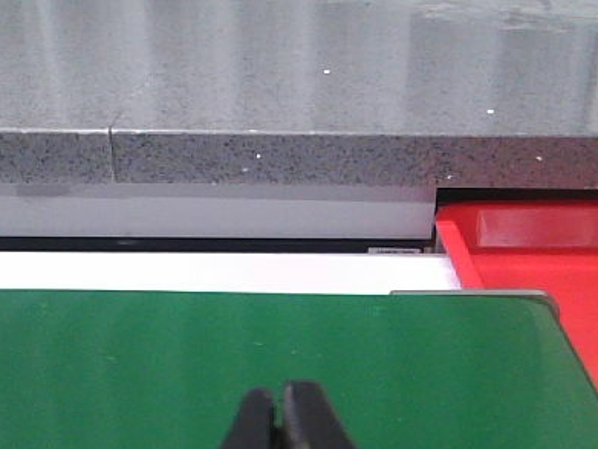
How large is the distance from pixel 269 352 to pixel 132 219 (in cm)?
25.3

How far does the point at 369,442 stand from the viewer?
272 mm

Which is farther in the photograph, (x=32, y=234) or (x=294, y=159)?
(x=32, y=234)

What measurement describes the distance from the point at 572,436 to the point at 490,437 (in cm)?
3.0

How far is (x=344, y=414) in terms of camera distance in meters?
0.285

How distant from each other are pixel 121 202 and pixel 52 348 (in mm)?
226

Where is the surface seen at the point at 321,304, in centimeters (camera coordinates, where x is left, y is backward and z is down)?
(-1.1, -35.4, 3.8)

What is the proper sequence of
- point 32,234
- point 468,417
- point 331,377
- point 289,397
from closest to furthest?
1. point 289,397
2. point 468,417
3. point 331,377
4. point 32,234

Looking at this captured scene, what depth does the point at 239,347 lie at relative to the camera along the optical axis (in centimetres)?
32.2

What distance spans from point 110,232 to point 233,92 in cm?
14.4

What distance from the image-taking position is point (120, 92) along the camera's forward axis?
0.578 meters

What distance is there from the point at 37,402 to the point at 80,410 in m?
0.018

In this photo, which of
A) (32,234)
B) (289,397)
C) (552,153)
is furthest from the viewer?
(32,234)

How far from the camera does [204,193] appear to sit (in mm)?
528

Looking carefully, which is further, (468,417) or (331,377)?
(331,377)

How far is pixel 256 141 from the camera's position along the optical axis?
1.645ft

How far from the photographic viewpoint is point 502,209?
0.529m

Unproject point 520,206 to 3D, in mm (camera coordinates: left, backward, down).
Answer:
(-153, -528, -12)

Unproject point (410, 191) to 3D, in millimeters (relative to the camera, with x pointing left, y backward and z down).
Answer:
(-78, -527, -23)

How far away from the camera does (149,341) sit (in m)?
0.326

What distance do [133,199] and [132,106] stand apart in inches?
2.80

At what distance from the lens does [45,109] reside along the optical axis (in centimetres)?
54.1

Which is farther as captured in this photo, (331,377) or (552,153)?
(552,153)
